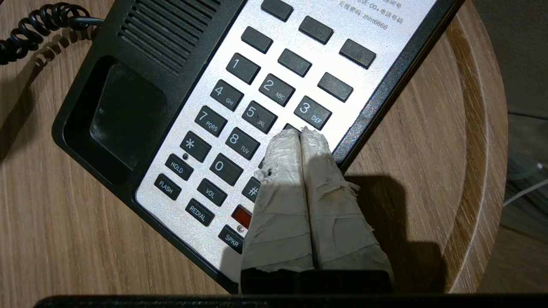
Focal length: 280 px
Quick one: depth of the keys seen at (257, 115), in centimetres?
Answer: 12.7 centimetres
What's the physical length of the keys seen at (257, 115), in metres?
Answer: 0.014 metres
